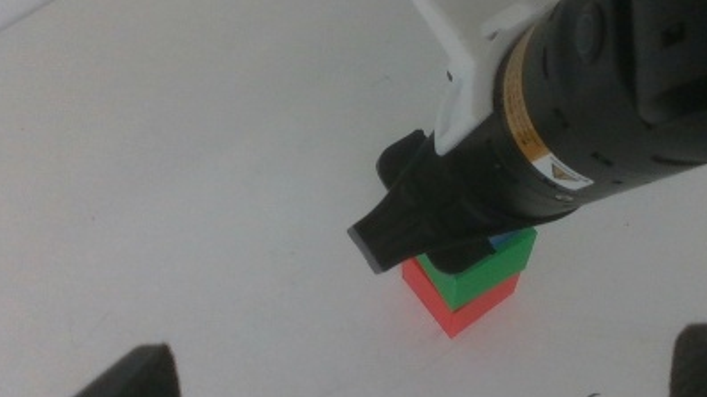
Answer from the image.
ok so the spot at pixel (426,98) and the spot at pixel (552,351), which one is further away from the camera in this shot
It would be the spot at pixel (426,98).
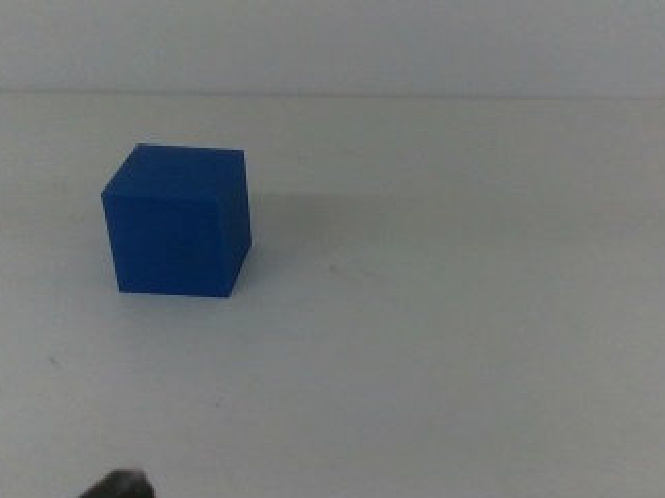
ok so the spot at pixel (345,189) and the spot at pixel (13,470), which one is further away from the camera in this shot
It would be the spot at pixel (345,189).
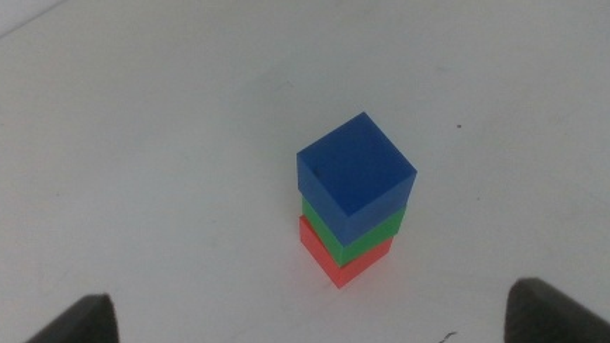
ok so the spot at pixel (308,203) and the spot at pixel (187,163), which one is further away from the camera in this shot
It would be the spot at pixel (187,163).
